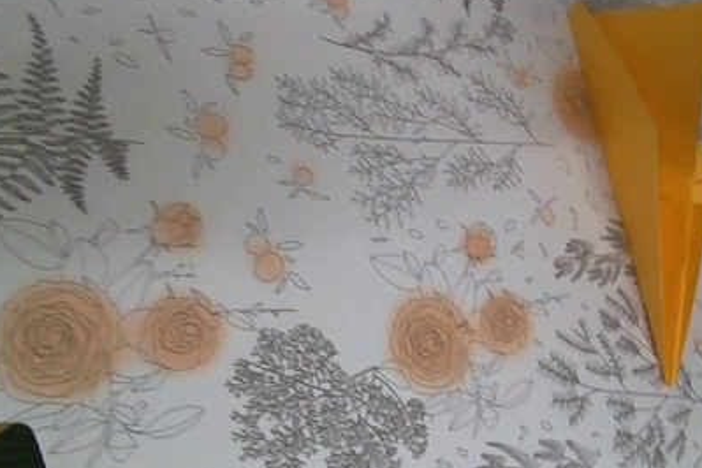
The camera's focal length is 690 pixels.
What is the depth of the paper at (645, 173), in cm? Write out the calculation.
Physical span ≈ 17.7 cm
Opposite edges: (641, 9), (650, 322)
Span in the image = sqrt((650 - 641)^2 + (322 - 9)^2) = 313 px
Depth = focal length * physical span / span in the image = 690 * 17.7 / 313 = 39.0 cm
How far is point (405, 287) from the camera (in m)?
0.296
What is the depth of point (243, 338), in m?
0.257
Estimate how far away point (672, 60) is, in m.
0.380
